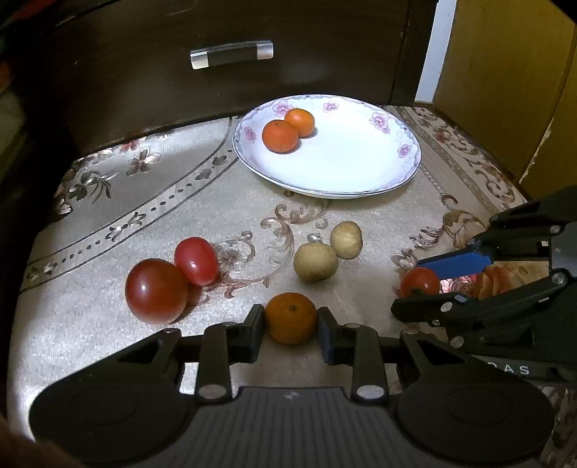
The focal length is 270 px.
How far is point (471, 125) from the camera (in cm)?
63.0
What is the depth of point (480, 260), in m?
0.133
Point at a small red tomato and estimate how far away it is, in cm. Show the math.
Location: (195, 257)
Edge pixels: (182, 273), (213, 248)
Size in pixels = √((213 − 182)² + (273 − 248)²) = 40 px
Physical size ≈ 2.6 cm
Distance = focal length × physical size / size in pixels = 270 × 2.6 / 40 = 17.6 cm
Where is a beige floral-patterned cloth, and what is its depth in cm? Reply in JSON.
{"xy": [127, 202], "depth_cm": 22.4}
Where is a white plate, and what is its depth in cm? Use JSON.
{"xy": [359, 152], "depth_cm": 26.0}
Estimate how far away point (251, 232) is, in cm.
20.6
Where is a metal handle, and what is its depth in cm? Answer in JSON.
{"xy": [247, 51], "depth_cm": 22.3}
